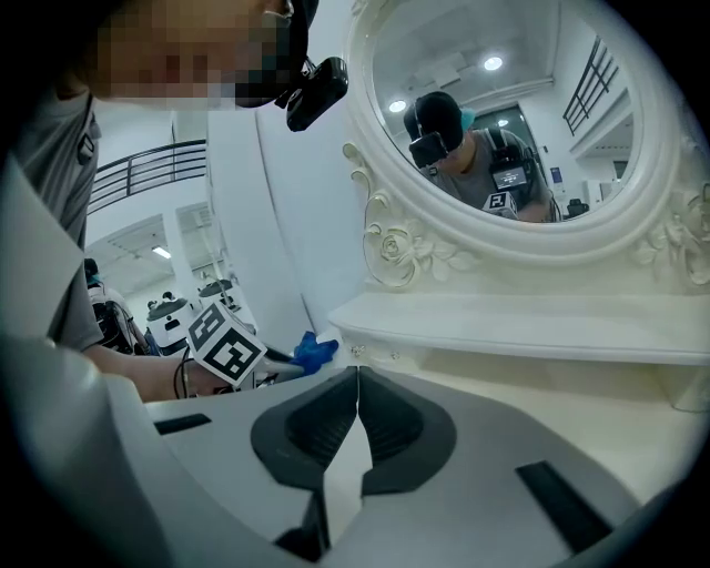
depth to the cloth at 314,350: 0.320 meters
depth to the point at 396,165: 0.233 meters
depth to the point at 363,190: 0.310 meters
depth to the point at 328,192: 0.428 meters
